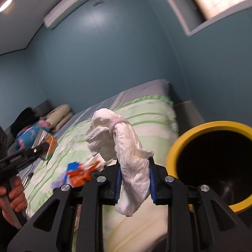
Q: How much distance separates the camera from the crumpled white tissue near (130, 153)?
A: Roughly 9.4 centimeters.
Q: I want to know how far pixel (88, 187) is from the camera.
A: Roughly 7.0 centimeters.
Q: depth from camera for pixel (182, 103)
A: Roughly 163.4 centimeters.
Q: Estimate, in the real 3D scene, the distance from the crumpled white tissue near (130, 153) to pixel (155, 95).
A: Roughly 88.6 centimeters.
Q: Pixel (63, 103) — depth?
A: Roughly 220.5 centimeters.
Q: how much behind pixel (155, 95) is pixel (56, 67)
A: Roughly 90.6 centimeters.
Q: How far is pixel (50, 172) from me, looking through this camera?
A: Roughly 59.4 centimeters.
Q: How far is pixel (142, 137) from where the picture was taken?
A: Roughly 43.5 centimeters.
